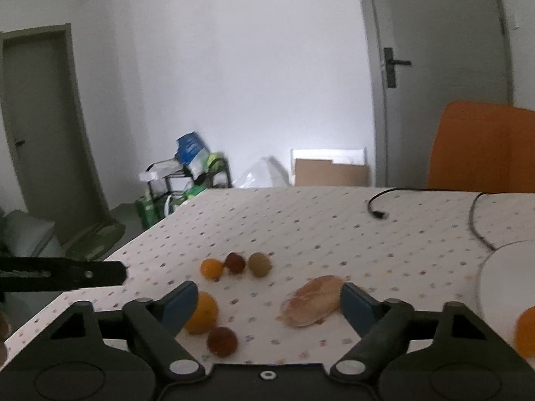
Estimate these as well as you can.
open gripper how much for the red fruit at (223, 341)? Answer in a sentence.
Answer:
The estimated width of the red fruit at (223, 341) is 0.027 m.
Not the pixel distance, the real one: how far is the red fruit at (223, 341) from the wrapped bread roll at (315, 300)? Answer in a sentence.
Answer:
From the red fruit at (223, 341) to the wrapped bread roll at (315, 300) it is 0.089 m.
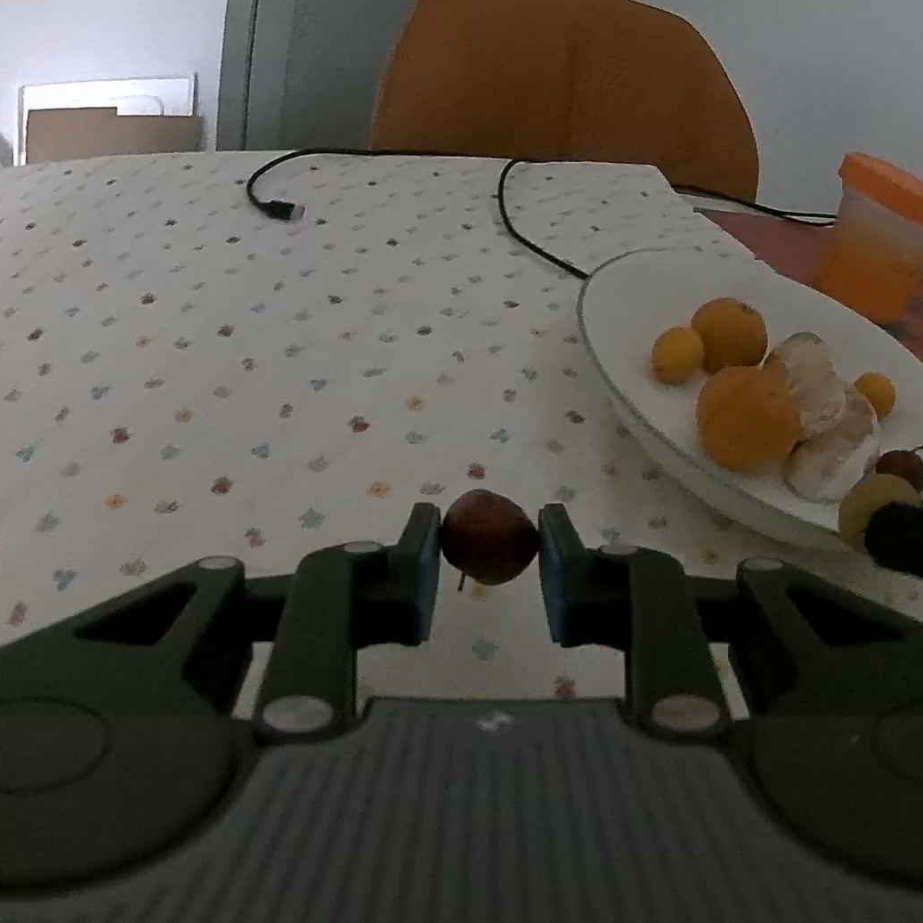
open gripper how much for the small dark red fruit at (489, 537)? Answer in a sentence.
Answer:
The estimated width of the small dark red fruit at (489, 537) is 0.021 m.
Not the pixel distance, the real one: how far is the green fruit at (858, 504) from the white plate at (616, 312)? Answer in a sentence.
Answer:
From the green fruit at (858, 504) to the white plate at (616, 312) it is 0.152 m.
